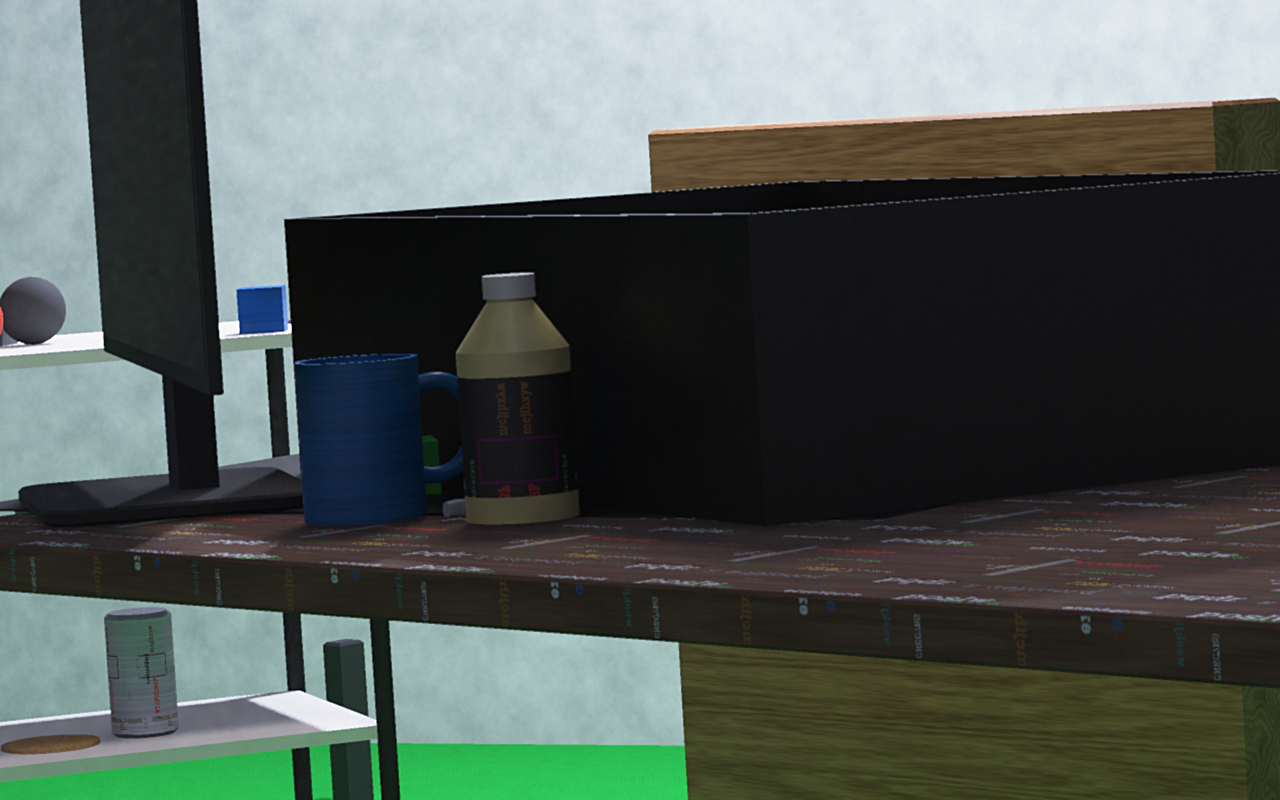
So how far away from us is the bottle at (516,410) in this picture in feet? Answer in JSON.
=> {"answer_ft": 7.9}
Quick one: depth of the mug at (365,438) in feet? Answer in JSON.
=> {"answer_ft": 8.1}
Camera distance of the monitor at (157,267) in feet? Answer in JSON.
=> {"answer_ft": 8.5}
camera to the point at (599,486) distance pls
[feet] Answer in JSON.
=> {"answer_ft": 8.1}
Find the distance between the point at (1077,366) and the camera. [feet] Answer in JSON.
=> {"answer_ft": 7.9}
